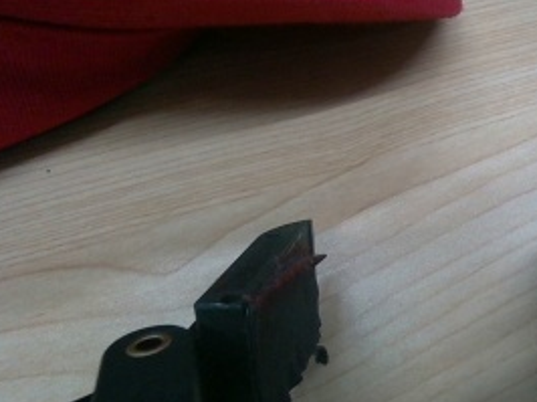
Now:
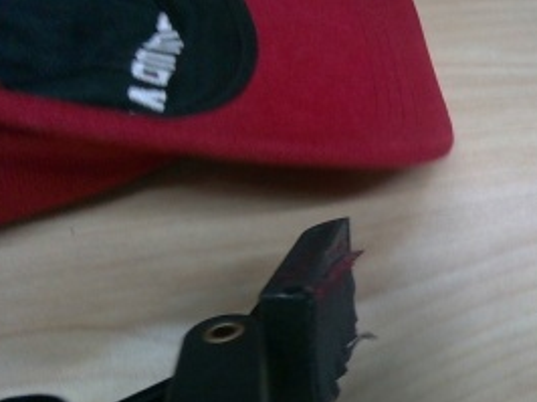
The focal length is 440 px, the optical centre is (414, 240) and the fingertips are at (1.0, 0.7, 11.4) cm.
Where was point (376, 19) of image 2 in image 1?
out of view
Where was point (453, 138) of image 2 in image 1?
[464, 15]
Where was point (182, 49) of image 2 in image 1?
out of view
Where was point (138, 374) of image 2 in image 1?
[126, 311]
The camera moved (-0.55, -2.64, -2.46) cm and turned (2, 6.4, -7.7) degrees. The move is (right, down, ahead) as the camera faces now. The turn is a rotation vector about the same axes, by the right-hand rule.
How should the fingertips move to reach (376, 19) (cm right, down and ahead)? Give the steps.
Match in image 1: out of view, so can't triangulate
Depth by eye: about 18.6 cm
Right of the camera = (x - centre x) * depth / focal length = (376 - 414) * 18.6 / 440 = -1.6 cm
Down from the camera = (y - centre y) * depth / focal length = (19 - 240) * 18.6 / 440 = -9.3 cm
Offset = (right, down, depth) - fingertips = (-1.6, -9.3, 18.6) - (1.0, 0.7, 11.4) = (-2.6, -10.0, 7.2) cm
Would closing now pinch that exact spot? no
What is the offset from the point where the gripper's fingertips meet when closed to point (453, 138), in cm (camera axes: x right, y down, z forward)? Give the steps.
Match in image 1: (464, 15)
Lens distortion: small
Corrected for the turn = (464, 15) rotated by (-2, -6.4, 7.7) degrees = (442, 41)
Shift in y = 41 - 138 = -97 px
Pixels from centre = 41 - 240 = -199 px
Depth = (focal length * move down - pixels from centre * move ahead) / shift = (440 * (-2.64) - (-199) * (-2.46)) / (-97) = (-1161.6 - 489.54) / (-97) = -1651.14 / (-97) = 17.0 cm
Right of the camera = (x - centre x) * depth / focal length = (453 - 414) * 17.0 / 440 = 1.5 cm
Down from the camera = (y - centre y) * depth / focal length = (138 - 240) * 17.0 / 440 = -3.9 cm
Offset = (right, down, depth) - fingertips = (1.5, -3.9, 17.0) - (1.0, 0.7, 11.4) = (0.5, -4.6, 5.6) cm
Would closing now pinch that exact spot? no
